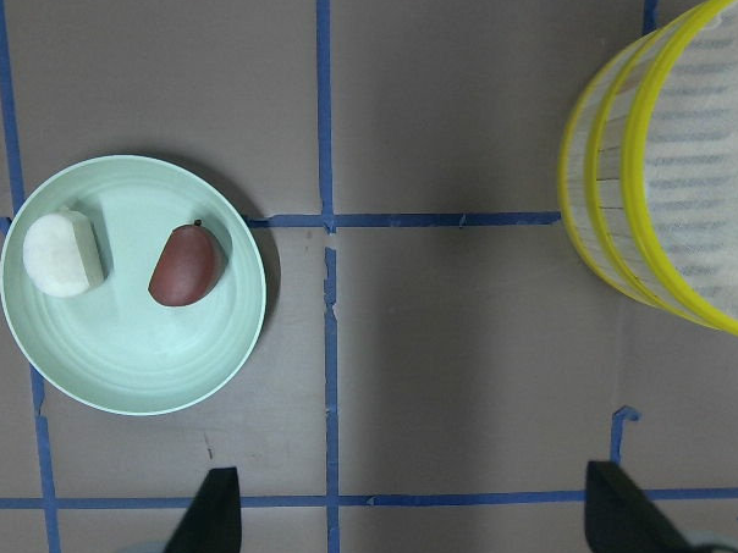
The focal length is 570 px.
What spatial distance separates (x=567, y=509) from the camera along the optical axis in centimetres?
50.6

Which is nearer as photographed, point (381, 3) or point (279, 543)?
point (381, 3)

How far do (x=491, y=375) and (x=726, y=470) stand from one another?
8.99 inches

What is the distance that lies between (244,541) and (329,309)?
229 mm

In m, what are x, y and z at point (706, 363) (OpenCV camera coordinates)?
(0.284, 0.073, 0.478)

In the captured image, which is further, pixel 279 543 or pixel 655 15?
pixel 279 543

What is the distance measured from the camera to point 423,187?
450 mm

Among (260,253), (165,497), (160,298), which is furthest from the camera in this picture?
(165,497)

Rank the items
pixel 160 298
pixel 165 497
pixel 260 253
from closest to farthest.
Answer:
pixel 160 298 → pixel 260 253 → pixel 165 497

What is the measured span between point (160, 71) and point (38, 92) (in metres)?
0.096

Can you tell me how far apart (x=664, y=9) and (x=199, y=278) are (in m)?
0.398

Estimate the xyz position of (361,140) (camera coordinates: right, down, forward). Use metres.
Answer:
(-0.006, -0.105, 0.443)

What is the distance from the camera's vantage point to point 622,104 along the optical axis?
34.4 centimetres

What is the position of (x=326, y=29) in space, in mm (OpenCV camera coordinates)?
(-31, -184, 425)

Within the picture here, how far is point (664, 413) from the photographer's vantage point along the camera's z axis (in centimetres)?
48.8

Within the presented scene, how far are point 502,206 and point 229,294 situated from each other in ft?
0.754

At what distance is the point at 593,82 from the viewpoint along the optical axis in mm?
422

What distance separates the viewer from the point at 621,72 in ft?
1.203

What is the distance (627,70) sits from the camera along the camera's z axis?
35.6 cm

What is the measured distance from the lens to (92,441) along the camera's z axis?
19.46 inches

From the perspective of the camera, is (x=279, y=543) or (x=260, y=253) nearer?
(x=260, y=253)

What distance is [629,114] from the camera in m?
0.327

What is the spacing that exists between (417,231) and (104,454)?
332mm
